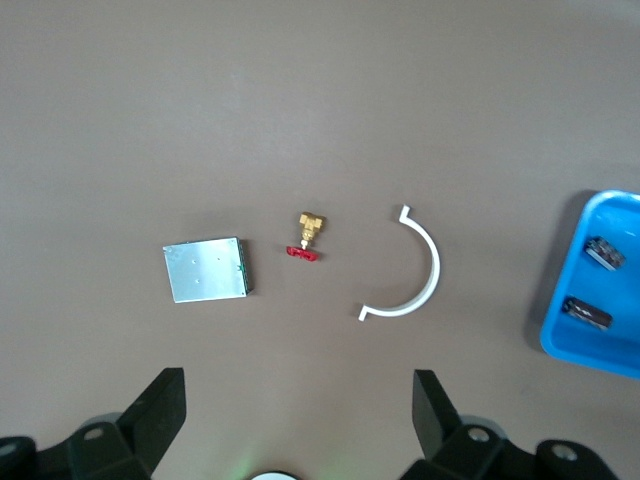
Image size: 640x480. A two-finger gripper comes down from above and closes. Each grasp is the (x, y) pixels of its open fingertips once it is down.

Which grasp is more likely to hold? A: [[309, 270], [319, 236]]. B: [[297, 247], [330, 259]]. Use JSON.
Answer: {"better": "A", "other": "finger_hits_object"}

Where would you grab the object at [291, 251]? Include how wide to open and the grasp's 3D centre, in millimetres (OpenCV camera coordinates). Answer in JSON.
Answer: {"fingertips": [[301, 260], [307, 240]], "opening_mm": 34, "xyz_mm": [-30, 10, 634]}

